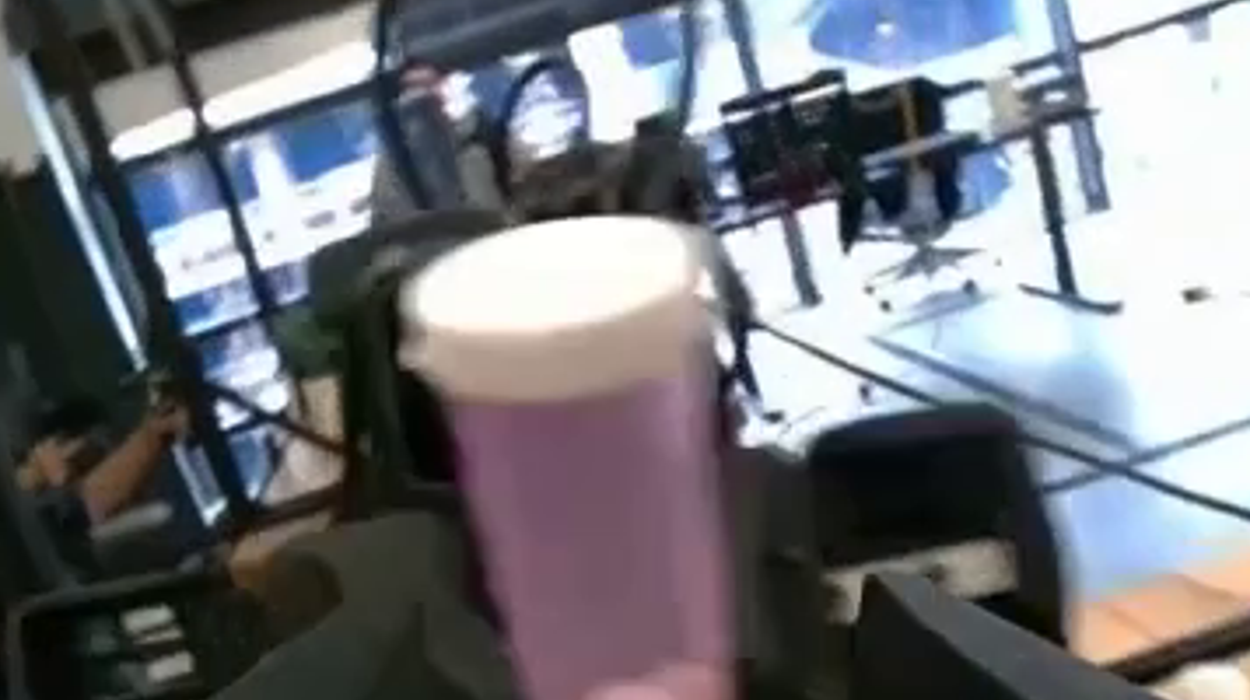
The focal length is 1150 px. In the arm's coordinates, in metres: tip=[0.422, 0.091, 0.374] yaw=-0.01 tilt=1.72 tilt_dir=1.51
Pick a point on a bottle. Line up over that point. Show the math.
Bottle: pixel (600, 533)
Going straight down, the gripper lands at: (669, 634)
Offset right in the image ≈ -0.003 m
Offset up in the image ≈ -0.004 m
Image right, in the arm's axes = (cos(yaw), sin(yaw)) = (cos(-0.01), sin(-0.01)) = (1.000, -0.010)
Image up, in the arm's axes = (-sin(yaw), cos(yaw)) = (0.010, 1.000)
Move = offset right × image right + offset up × image up = -0.003 × (1.000, -0.010) + (-0.004) × (0.010, 1.000) = (-0.003, -0.004) m
Target = tip + move = (0.422, 0.091) + (-0.003, -0.004) = (0.419, 0.087) m
Length of the move = √((-0.003)² + (-0.004)²) = 0.005 m
Lined up already (within 0.02 m)? 0.005 < 0.02, so yes
